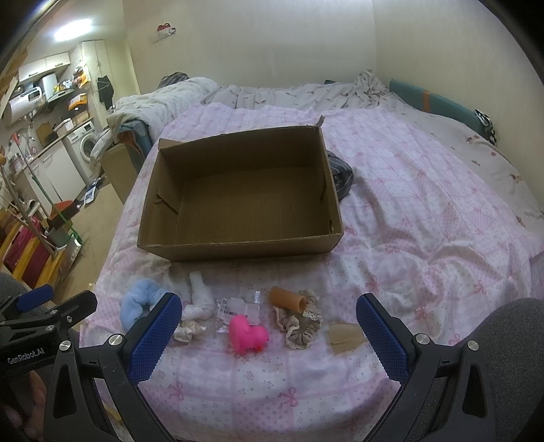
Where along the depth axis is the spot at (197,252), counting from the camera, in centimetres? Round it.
27 cm
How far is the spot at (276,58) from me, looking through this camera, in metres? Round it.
1.19 m
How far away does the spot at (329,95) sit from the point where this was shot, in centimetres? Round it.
108 cm
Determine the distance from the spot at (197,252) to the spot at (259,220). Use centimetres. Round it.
12 cm
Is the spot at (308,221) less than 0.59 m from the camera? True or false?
true
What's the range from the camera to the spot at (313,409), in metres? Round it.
0.16 m
